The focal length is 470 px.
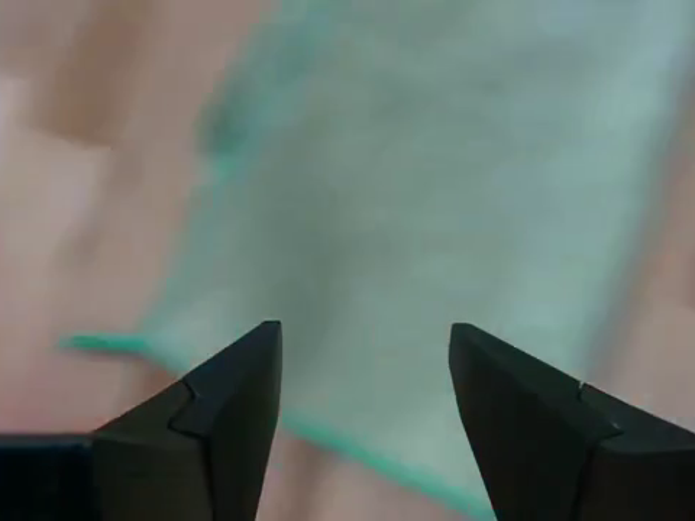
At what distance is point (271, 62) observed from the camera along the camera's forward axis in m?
0.225

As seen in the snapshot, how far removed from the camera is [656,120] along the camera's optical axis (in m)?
0.253

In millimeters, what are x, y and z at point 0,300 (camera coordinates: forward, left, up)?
(190, 146, -17)

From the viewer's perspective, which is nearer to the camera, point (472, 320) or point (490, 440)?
point (490, 440)

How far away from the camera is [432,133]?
9.13 inches

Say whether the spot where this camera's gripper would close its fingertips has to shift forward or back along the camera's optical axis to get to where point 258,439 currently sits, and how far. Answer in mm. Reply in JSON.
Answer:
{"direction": "back", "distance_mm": 28}

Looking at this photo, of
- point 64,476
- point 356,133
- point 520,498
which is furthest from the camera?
point 356,133

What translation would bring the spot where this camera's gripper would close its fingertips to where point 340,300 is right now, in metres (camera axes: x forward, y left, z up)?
(0.103, 0.010, 0.002)

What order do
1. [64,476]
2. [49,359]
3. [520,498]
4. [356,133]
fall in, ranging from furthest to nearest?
1. [356,133]
2. [49,359]
3. [520,498]
4. [64,476]

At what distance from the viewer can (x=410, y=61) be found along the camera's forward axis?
236 millimetres

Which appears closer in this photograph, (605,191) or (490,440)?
(490,440)

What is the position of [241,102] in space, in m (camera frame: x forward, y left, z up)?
(0.220, 0.050, 0.075)

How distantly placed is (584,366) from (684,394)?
0.176 ft

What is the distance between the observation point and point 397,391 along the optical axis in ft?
0.690

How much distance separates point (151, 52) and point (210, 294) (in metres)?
0.117

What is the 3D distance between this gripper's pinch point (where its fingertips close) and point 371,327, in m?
0.104

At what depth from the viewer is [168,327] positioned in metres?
0.199

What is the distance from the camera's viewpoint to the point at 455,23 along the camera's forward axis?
244mm

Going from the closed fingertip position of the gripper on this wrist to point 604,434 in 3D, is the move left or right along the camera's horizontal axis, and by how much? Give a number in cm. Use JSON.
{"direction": "right", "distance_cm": 2.6}

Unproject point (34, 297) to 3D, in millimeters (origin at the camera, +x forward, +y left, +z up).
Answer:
(193, 133, -16)

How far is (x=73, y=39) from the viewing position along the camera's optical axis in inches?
8.33

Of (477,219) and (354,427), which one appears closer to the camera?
(354,427)

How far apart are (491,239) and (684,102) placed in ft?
0.456

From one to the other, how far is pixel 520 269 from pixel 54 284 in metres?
0.211

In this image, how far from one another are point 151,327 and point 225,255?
0.145ft

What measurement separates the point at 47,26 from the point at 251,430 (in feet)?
0.747

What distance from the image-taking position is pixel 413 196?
22.5 cm
